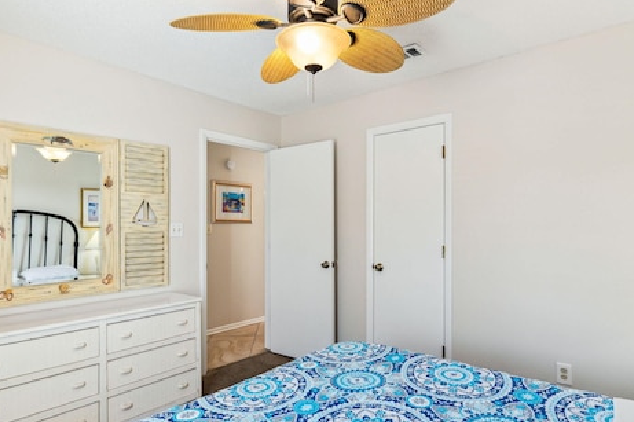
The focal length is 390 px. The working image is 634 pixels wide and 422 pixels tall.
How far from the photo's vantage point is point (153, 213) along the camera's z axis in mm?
2921

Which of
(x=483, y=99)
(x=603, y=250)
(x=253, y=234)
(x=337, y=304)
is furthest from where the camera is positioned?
(x=253, y=234)

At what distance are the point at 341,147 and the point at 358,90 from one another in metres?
0.51

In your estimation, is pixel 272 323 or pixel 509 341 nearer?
pixel 509 341

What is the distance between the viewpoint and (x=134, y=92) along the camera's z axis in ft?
9.39

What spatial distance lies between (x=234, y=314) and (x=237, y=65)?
3014 mm

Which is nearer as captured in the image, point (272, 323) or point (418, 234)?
point (418, 234)

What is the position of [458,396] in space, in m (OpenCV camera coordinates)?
(0.56, 0.73, 1.49)

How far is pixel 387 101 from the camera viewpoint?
324cm

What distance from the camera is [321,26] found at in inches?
59.6

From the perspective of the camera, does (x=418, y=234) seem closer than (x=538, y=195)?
No

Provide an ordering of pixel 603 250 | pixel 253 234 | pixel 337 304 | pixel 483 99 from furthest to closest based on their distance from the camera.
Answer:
1. pixel 253 234
2. pixel 337 304
3. pixel 483 99
4. pixel 603 250

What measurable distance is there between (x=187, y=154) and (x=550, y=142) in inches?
102

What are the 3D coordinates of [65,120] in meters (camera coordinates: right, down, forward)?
(-1.60, -0.57, 2.51)

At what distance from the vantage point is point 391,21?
1619 millimetres

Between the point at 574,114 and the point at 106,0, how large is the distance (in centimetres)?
264

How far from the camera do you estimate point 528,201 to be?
2.51 m

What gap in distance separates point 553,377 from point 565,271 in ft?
2.16

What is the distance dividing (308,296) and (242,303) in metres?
1.55

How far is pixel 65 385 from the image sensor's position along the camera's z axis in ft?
6.74

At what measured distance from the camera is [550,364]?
2368 mm

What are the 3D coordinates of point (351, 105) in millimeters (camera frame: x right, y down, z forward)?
(299, -916, 3474)

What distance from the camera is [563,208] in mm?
2378
